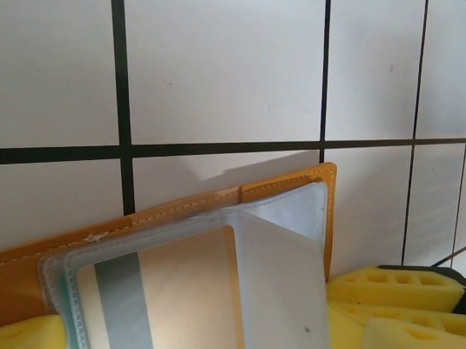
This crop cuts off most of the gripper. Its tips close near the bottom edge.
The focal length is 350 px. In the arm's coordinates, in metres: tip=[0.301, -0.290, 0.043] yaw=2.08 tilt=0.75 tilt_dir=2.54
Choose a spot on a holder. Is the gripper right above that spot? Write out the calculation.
Holder: pixel (195, 204)
Spot straight below the gripper: (170, 304)
Gap right in the image ~ 0.015 m
Gap up in the image ~ 0.031 m
Image right, in the arm's axes = (cos(yaw), sin(yaw)) = (cos(2.08), sin(2.08)) = (-0.487, 0.873)
Image up, in the arm's axes = (-sin(yaw), cos(yaw)) = (-0.873, -0.487)
Move = gap right * image right + gap up * image up = 0.015 * (-0.487, 0.873) + 0.031 * (-0.873, -0.487) = (-0.034, -0.002) m
Goal = tip + move = (0.301, -0.290) + (-0.034, -0.002) = (0.267, -0.292) m
Distance to move = sqrt((-0.034)**2 + (-0.002)**2) = 0.034 m
Lined up (within 0.02 m)? 0.034 >= 0.02, so no
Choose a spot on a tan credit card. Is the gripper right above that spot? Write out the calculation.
Tan credit card: pixel (178, 327)
Spot straight below the gripper: (170, 304)
Gap right in the image ~ 0.003 m
Gap up in the image ~ -0.010 m
Image right, in the arm's axes = (cos(yaw), sin(yaw)) = (cos(2.08), sin(2.08)) = (-0.487, 0.873)
Image up, in the arm's axes = (-sin(yaw), cos(yaw)) = (-0.873, -0.487)
Move = gap right * image right + gap up * image up = 0.003 * (-0.487, 0.873) + (-0.010) * (-0.873, -0.487) = (0.007, 0.007) m
Goal = tip + move = (0.301, -0.290) + (0.007, 0.007) = (0.308, -0.283) m
Distance to move = sqrt(0.007**2 + 0.007**2) = 0.010 m
Lined up (within 0.02 m)? 0.010 < 0.02, so yes
